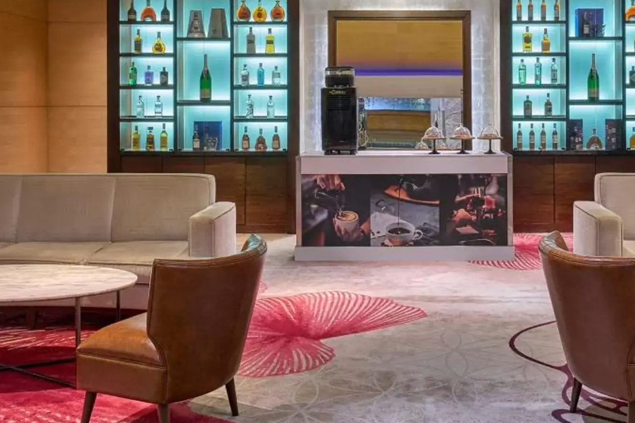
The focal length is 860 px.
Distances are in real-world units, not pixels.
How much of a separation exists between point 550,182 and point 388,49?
8.08 ft

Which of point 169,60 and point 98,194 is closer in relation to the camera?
point 98,194

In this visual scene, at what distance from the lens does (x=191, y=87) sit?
10004mm

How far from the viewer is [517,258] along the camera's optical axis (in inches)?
314

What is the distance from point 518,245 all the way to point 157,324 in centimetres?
555

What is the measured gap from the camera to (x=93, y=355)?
13.1 feet

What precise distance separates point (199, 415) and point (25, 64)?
8336 millimetres

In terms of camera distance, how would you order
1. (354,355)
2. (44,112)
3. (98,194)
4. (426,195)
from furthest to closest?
(44,112) → (426,195) → (98,194) → (354,355)

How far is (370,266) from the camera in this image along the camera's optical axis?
786 cm

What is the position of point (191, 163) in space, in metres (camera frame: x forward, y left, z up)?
(9.92, 1.42, 0.56)

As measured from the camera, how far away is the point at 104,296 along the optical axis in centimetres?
647

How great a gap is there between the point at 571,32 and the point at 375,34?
7.53ft

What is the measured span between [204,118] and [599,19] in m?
4.71

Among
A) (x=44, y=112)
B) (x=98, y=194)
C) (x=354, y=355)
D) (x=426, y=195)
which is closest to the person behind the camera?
(x=354, y=355)

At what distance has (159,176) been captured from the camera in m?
6.77

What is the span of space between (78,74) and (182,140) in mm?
2798

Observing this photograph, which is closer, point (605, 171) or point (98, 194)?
point (98, 194)

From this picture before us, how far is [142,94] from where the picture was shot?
33.0 feet

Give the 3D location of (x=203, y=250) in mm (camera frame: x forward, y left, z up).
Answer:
(5752, 736, -242)

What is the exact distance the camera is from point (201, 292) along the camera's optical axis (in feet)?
12.6

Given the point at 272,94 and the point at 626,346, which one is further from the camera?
the point at 272,94

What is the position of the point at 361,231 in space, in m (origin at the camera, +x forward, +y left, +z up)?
(8.10, -0.43, -0.18)

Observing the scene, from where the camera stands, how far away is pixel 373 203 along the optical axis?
8.04 m
